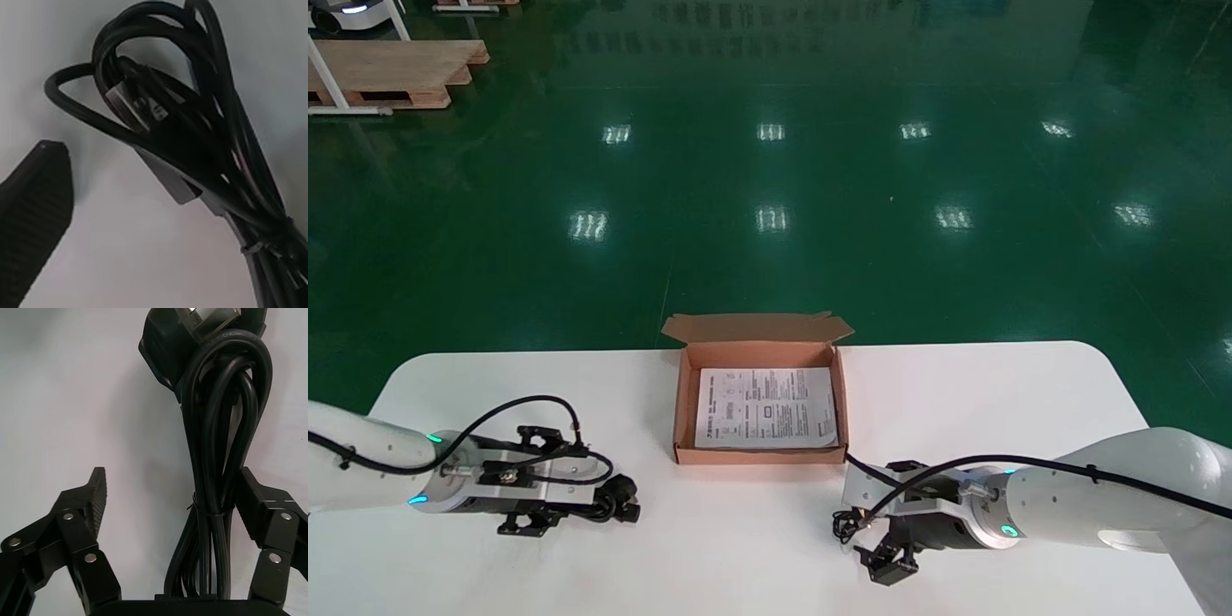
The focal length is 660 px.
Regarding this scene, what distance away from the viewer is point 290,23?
0.18 m

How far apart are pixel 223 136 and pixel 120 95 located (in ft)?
0.09

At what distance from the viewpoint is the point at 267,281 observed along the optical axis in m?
0.17

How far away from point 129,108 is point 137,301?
5.4 centimetres

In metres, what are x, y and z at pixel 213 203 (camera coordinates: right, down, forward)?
(0.015, 0.012, 0.166)

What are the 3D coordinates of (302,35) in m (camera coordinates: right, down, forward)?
(0.041, -0.033, 0.179)

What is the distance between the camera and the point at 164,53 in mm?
169

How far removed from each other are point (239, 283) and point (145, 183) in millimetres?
38

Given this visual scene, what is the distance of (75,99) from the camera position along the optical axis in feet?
0.56

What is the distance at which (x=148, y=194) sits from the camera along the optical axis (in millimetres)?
178

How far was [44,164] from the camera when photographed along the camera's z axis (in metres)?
0.15

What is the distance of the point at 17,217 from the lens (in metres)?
0.13

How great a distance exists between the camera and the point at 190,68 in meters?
0.17

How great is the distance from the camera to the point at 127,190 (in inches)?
6.99

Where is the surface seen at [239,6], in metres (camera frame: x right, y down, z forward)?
(0.024, -0.040, 0.177)

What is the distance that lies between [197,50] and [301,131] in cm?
4.1

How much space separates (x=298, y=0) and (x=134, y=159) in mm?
63
